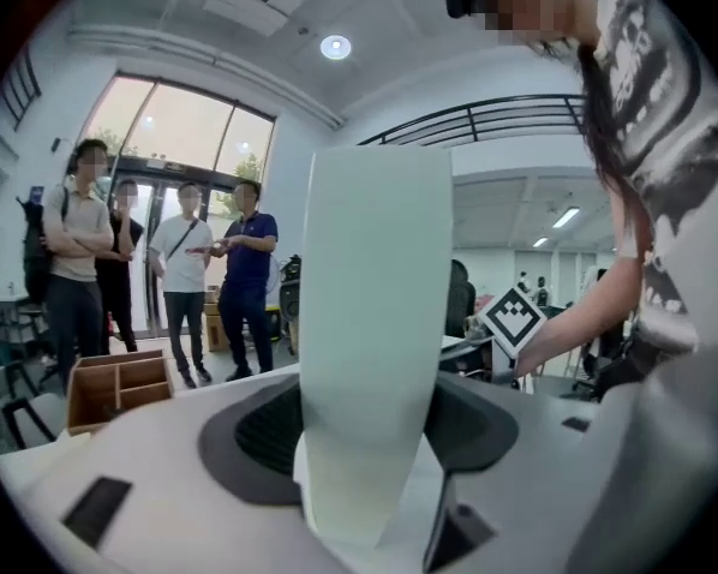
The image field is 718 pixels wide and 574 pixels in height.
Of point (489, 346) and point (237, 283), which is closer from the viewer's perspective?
point (489, 346)

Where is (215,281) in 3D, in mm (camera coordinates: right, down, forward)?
(-2355, -86, 2527)

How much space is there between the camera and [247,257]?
1.248m

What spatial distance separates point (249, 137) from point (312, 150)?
138.7cm

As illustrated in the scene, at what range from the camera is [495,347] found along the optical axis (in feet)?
0.562

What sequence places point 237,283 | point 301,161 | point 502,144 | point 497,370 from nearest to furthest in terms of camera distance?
1. point 497,370
2. point 237,283
3. point 502,144
4. point 301,161

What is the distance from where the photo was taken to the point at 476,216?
11.924 ft

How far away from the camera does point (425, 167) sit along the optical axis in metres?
0.058

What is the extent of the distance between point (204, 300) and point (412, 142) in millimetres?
3573

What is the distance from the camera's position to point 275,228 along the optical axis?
1312 mm

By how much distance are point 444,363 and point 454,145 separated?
122.93 inches

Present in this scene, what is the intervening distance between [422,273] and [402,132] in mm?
3733

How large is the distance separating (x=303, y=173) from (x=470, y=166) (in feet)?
10.188

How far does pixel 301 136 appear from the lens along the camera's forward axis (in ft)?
10.431

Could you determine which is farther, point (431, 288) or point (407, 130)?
point (407, 130)

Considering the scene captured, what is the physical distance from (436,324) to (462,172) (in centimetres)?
271.4

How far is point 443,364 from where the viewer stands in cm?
20.0

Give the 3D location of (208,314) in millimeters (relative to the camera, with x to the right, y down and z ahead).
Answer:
(-1900, 343, 1893)

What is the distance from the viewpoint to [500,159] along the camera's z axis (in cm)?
157.8

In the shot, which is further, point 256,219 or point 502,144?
point 502,144

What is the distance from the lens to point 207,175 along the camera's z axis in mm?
2182

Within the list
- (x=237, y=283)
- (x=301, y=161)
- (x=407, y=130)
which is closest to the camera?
(x=237, y=283)

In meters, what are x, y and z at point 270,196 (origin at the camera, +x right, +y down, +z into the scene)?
(-1.617, -1.658, 2.921)
